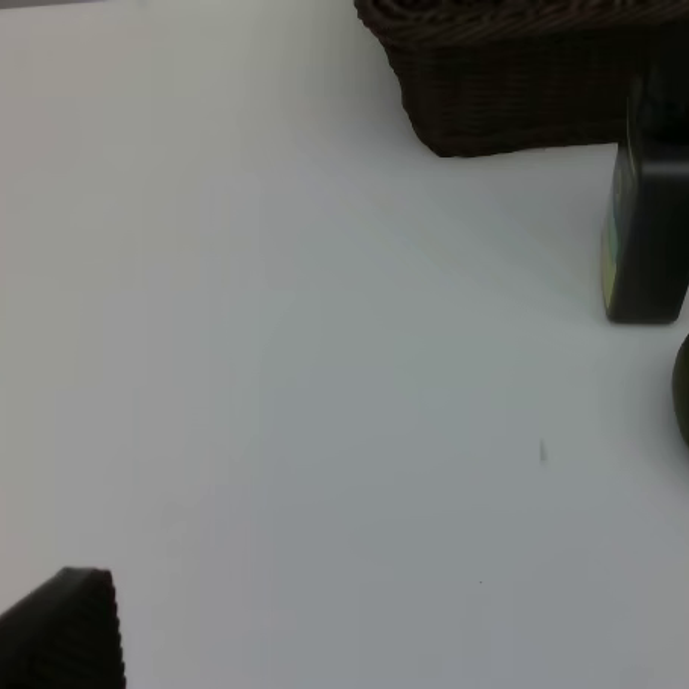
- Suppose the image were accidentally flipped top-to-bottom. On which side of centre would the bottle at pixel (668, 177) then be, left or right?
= right
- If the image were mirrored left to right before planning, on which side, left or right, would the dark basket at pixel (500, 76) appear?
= left
